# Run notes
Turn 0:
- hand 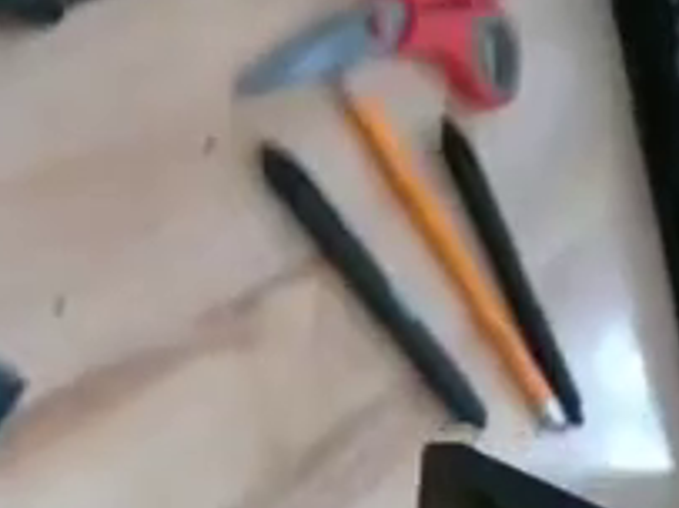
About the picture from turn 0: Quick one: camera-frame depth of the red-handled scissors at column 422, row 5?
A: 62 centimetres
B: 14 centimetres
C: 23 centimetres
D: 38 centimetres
D
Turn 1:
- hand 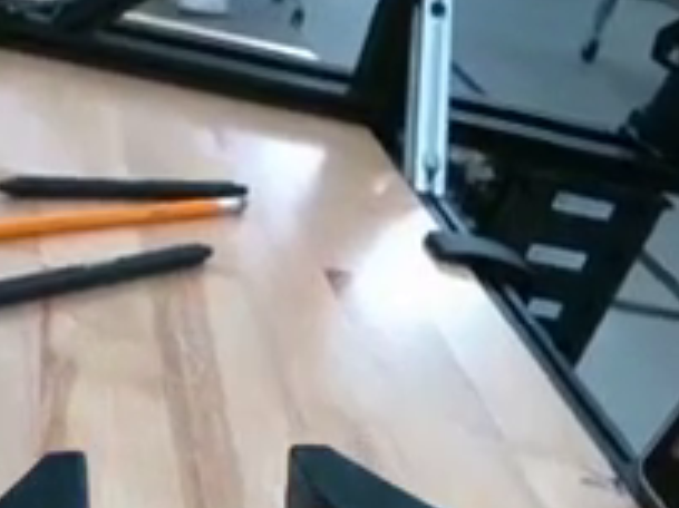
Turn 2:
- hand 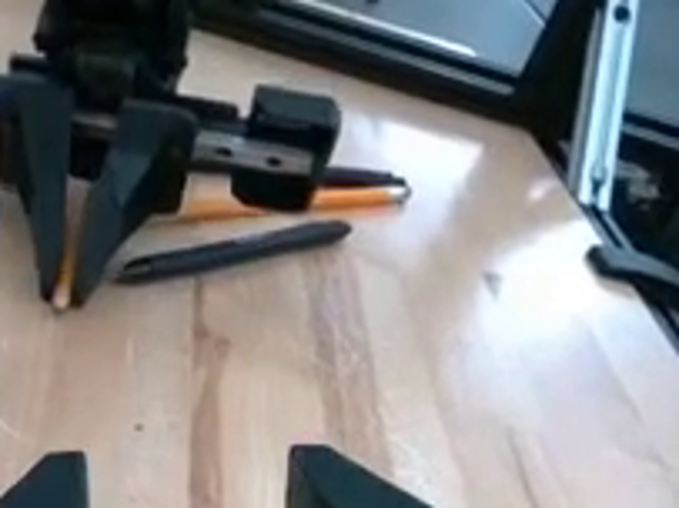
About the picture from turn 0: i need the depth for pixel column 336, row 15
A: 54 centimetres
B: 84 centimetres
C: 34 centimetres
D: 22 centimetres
C
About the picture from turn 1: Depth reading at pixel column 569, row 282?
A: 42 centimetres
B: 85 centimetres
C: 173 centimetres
B
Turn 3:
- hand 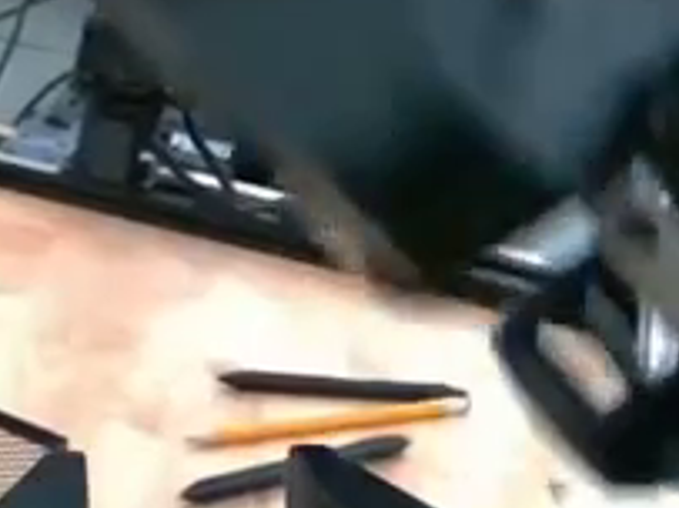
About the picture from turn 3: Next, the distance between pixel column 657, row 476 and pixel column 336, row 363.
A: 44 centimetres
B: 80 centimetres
A
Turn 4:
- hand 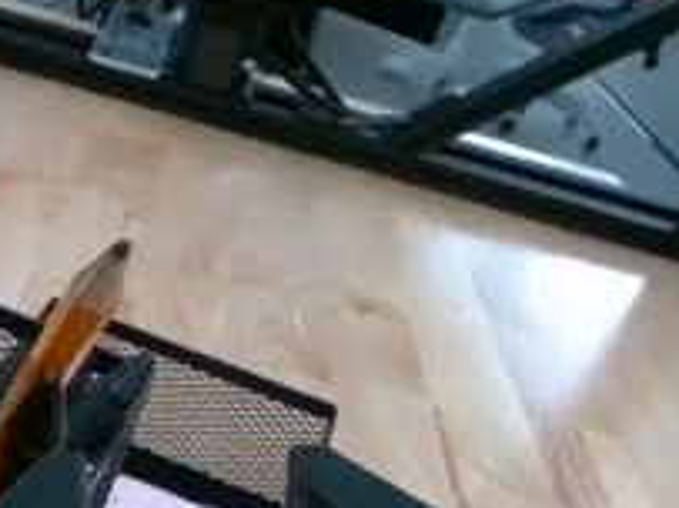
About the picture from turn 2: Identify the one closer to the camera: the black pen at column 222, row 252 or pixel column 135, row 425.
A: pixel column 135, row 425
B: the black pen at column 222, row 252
A
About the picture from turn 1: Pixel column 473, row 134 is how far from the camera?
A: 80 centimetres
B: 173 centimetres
A
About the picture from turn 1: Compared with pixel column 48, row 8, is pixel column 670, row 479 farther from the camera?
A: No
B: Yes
A
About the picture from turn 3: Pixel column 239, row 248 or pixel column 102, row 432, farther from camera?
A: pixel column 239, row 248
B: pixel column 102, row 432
A
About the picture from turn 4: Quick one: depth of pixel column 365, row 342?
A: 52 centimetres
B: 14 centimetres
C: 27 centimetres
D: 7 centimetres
A
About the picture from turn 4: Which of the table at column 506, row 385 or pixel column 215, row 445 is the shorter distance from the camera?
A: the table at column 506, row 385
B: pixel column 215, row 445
B
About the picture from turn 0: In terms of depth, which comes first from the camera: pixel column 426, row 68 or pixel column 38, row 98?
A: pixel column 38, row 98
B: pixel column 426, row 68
A
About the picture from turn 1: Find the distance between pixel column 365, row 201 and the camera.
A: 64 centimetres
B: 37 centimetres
A
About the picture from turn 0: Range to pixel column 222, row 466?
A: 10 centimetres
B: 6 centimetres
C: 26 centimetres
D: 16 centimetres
C
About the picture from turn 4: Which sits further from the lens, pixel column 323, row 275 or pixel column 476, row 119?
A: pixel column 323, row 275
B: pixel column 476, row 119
B
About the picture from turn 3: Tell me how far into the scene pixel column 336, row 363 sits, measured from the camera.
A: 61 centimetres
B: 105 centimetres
A
